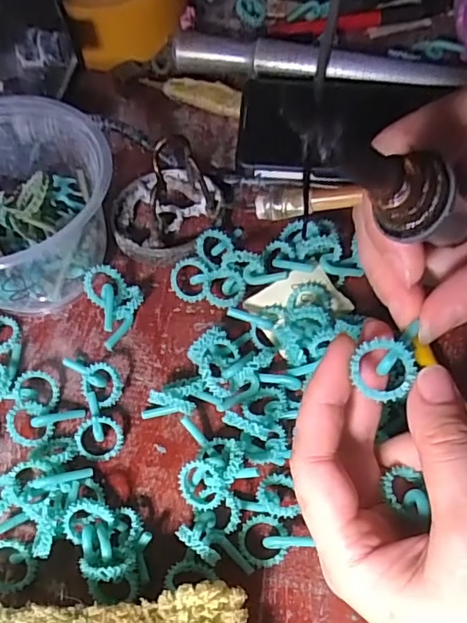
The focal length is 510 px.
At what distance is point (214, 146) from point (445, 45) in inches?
7.05

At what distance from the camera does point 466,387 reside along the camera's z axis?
0.860ft

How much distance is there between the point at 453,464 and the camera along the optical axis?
151 millimetres

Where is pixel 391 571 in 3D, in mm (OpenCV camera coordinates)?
(51, 83, 146)

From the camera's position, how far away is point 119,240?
325mm

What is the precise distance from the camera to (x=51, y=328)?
11.84 inches

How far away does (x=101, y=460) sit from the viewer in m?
0.244

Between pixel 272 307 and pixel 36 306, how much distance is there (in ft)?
0.435

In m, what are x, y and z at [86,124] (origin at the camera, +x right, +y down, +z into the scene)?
(-0.075, -0.087, 0.301)

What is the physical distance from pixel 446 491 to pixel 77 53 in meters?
0.401

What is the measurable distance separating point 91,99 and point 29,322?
20.2 cm

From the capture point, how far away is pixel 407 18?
0.462m

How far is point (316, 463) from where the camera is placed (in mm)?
172

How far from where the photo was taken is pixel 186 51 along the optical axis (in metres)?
0.421

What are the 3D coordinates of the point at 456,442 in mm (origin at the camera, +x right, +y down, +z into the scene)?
(71, 43, 156)

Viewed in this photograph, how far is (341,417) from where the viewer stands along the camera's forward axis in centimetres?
18.1

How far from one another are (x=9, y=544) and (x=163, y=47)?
0.372 meters
